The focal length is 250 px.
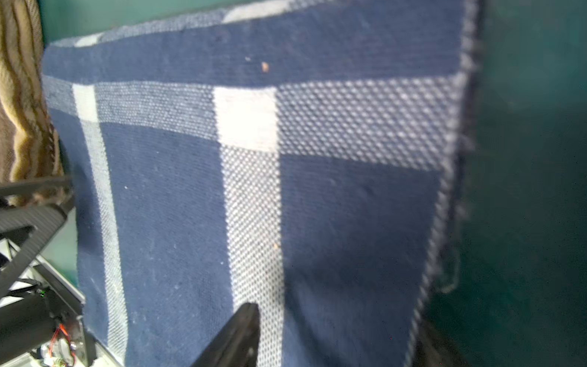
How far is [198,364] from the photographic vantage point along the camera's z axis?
6.8 centimetres

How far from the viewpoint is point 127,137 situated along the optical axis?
5.70 inches

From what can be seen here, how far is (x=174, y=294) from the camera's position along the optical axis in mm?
146

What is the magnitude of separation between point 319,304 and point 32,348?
432 mm

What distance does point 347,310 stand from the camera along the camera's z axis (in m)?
0.085

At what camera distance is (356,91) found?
0.074m

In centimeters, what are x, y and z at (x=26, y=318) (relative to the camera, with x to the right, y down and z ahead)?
(-31.1, 14.7, 32.9)

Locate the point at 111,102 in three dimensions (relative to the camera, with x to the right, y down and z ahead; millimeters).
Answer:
(-100, -42, 149)

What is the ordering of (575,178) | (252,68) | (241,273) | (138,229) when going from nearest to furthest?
(575,178), (252,68), (241,273), (138,229)

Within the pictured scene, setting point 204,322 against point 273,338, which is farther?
point 204,322

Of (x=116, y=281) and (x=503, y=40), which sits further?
(x=116, y=281)

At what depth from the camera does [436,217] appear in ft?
0.220

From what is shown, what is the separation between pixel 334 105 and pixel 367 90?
0.011 meters

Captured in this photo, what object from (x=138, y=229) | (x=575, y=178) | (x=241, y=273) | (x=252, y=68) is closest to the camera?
(x=575, y=178)

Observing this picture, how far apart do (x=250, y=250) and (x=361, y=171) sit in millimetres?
58

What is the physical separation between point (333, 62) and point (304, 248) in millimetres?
60

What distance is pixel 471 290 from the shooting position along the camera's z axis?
0.076 m

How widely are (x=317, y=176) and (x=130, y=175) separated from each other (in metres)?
0.119

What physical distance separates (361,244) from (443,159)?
0.114 feet

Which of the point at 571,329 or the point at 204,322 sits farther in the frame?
the point at 204,322

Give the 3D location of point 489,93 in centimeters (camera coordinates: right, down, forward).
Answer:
(5.7, -2.4, 6.6)

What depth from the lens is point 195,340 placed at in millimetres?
141

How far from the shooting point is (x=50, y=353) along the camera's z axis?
360 millimetres
